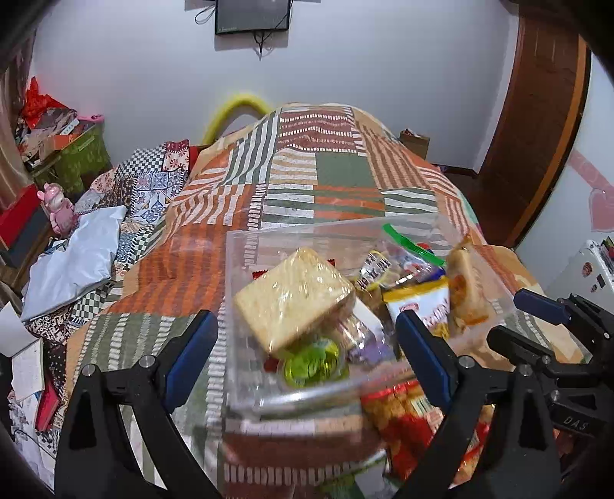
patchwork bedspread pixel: (338, 169)
